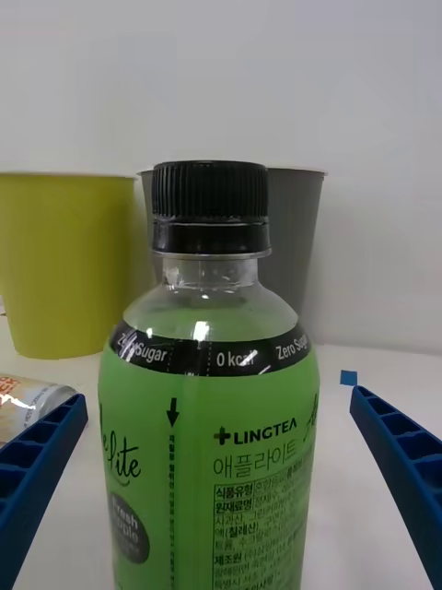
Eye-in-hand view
Please compare point [412, 269] and point [226, 510] and say which is nearer to the camera. Answer in JSON. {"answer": "point [226, 510]"}
What's the depth of point [296, 71] in this frame in millimetres? Answer in JSON. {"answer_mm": 432}
Point [297, 71] is how far from the camera in millimetres? Answer in JSON. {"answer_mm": 432}
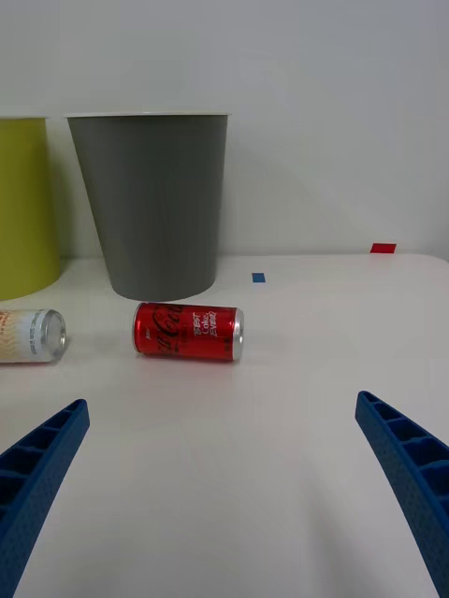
Please compare point [236, 69] and point [45, 382] and say which is nearer to the camera. Answer in JSON. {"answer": "point [45, 382]"}
What's the depth of point [369, 542] in this frame in millimetres? Answer in JSON. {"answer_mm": 212}
Point [394, 78] is how far from the camera in millimetres? Answer in JSON. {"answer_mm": 531}
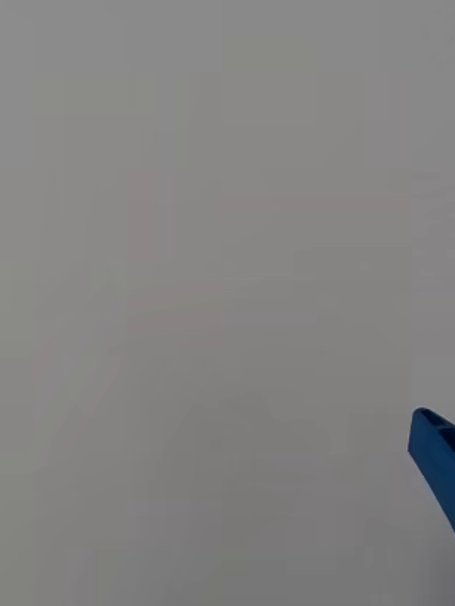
What's the depth of point [246, 60] in this frame in millimetres? Answer in JSON. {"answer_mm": 275}
Point [60, 501] is how far from the camera in millimetres? Answer in JSON. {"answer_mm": 269}
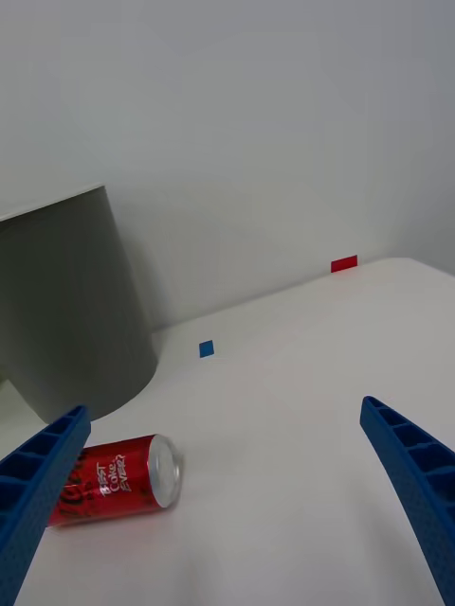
What's the depth of point [355, 342] in this frame in millimetres? Answer in JSON. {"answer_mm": 408}
Point [164, 404] is how far from the camera in millimetres? Answer in JSON. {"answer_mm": 401}
